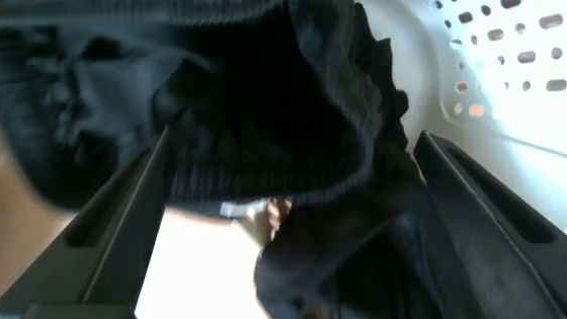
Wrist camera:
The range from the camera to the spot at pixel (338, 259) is 9.6 in.
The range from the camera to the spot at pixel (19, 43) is 7.4 in.
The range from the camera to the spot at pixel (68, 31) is 7.3 in.
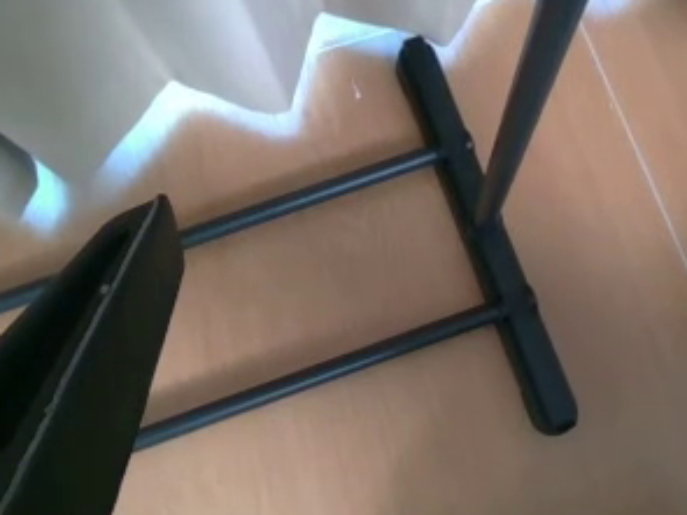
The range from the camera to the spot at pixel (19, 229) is 31.2 in.
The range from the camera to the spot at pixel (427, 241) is 29.5 in.
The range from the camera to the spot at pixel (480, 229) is 27.9 in.
